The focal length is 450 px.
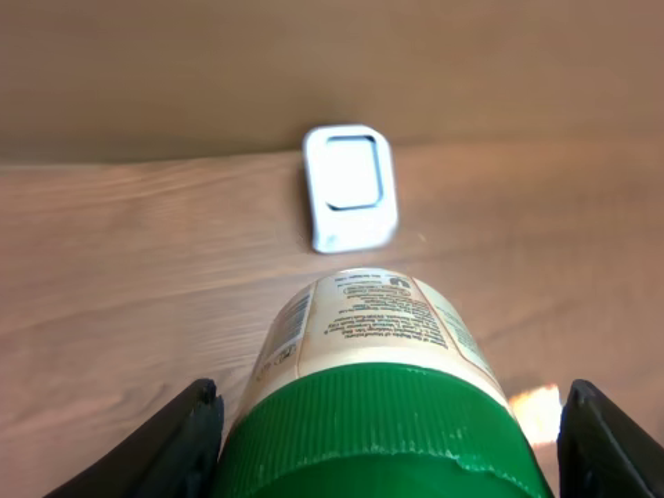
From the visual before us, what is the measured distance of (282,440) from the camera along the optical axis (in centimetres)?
7.1

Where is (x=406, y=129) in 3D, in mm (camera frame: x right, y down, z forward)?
(100, -159, 593)

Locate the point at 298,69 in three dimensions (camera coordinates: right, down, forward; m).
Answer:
(-0.034, -0.183, 0.464)

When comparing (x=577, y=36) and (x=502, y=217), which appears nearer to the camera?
(x=577, y=36)

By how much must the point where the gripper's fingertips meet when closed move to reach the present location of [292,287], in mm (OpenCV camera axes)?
(-50, 10, 428)

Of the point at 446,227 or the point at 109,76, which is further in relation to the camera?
the point at 446,227

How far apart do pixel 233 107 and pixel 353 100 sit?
13.6 centimetres

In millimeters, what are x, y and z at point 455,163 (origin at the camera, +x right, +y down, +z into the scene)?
(178, -121, 631)

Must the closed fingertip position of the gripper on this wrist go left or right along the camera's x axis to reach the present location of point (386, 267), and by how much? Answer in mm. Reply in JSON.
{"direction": "right", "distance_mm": 62}

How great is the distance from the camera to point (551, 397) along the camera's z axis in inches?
2.88

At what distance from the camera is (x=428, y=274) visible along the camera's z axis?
55.9 cm

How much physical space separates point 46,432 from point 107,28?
1.200 ft

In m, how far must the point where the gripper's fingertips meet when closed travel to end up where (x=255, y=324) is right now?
0.42

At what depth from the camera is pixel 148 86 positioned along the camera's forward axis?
45.9 centimetres

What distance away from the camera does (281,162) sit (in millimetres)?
580

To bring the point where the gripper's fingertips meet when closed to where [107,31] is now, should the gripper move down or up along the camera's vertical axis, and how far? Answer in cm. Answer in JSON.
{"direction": "up", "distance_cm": 22.0}

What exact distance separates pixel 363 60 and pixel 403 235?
0.22 metres

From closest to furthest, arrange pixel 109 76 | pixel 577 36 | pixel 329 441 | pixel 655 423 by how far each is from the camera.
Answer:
1. pixel 329 441
2. pixel 109 76
3. pixel 577 36
4. pixel 655 423

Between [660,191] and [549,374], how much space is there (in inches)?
15.43

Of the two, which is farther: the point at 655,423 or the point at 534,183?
the point at 534,183

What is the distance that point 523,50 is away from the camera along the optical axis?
484 millimetres

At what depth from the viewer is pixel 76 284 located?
483 mm

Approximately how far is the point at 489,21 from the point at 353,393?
1.536 ft

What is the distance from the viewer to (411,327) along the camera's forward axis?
95mm

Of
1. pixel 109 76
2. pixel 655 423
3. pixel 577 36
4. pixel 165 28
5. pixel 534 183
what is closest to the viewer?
pixel 165 28

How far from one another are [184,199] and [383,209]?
23.3 centimetres

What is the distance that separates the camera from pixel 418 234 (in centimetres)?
57.7
